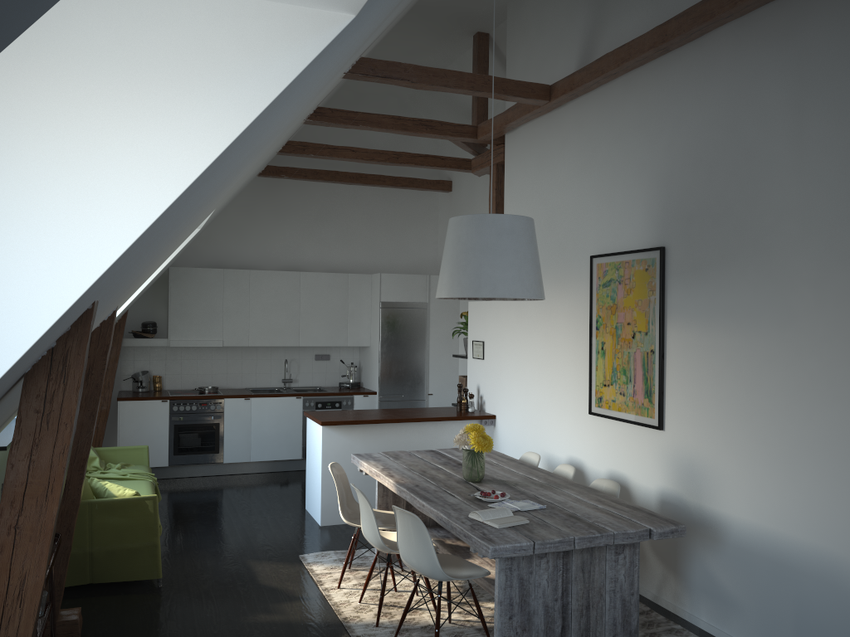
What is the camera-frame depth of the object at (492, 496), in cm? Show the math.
Edge pixels: (475, 497), (509, 495)
Physical size parallel to the image plane ≈ 19.6 cm
Apparent size = √((509 − 475)² + (497 − 495)²) = 34 px
Focal length ≈ 740 px
Distance = focal length × physical size ÷ apparent size = 740 × 19.6 ÷ 34 = 426.6 cm
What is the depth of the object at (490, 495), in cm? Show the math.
Edge pixels: (475, 496), (508, 494)
Physical size parallel to the image plane ≈ 19.2 cm
Apparent size = √((508 − 475)² + (496 − 494)²) = 33 px
Distance = focal length × physical size ÷ apparent size = 740 × 19.2 ÷ 33 = 430.5 cm
